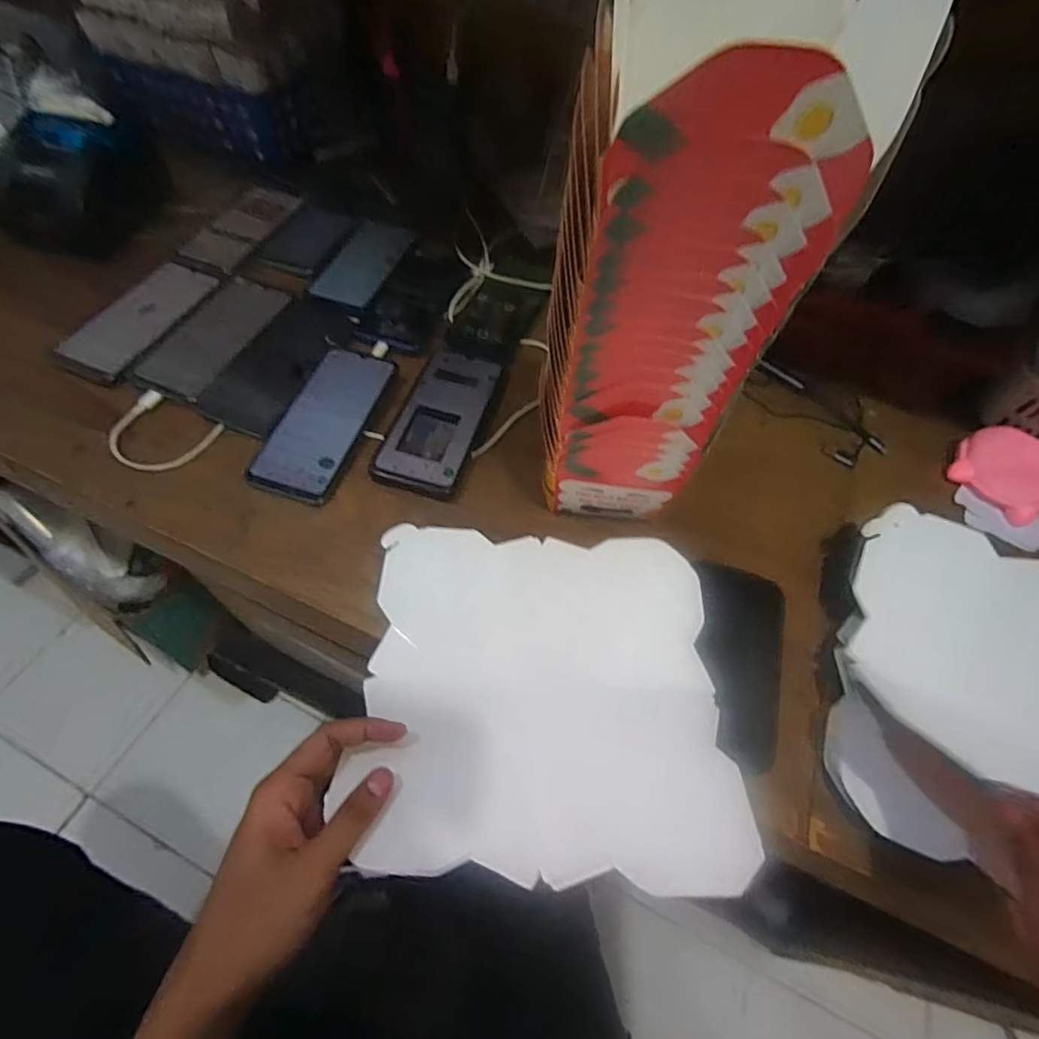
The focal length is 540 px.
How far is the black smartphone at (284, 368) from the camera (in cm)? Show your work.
Edge pixels: (332, 304), (225, 427)
True size parallel to the image plane ≈ 16.1 cm
Size in the image = √((332 − 225)² + (427 − 304)²) = 163 px
Depth = focal length × true size / size in the image = 540 × 16.1 / 163 = 53.3 cm
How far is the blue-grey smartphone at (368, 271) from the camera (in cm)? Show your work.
Edge pixels: (393, 226), (333, 303)
True size parallel to the image plane ≈ 11.2 cm
Size in the image = √((393 − 333)² + (303 − 226)²) = 98 px
Depth = focal length × true size / size in the image = 540 × 11.2 / 98 = 61.7 cm
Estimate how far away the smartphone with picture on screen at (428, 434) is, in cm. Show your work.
Edge pixels: (467, 357), (407, 490)
True size parallel to the image plane ≈ 13.6 cm
Size in the image = √((467 − 407)² + (490 − 357)²) = 146 px
Depth = focal length × true size / size in the image = 540 × 13.6 / 146 = 50.3 cm
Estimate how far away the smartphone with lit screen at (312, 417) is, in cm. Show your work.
Edge pixels: (358, 353), (284, 494)
True size parallel to the image plane ≈ 14.6 cm
Size in the image = √((358 − 284)² + (494 − 353)²) = 159 px
Depth = focal length × true size / size in the image = 540 × 14.6 / 159 = 49.6 cm
